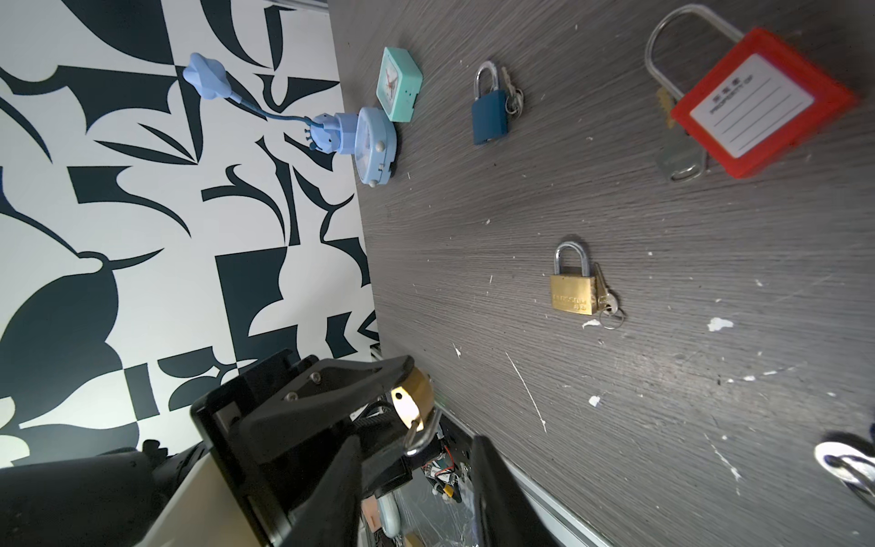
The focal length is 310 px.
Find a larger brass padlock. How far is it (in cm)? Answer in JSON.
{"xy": [572, 289], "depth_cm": 23.5}
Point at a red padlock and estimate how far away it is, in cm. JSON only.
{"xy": [764, 99], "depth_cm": 13.0}
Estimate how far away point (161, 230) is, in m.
0.565
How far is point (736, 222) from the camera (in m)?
0.158
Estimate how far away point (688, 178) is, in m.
0.169
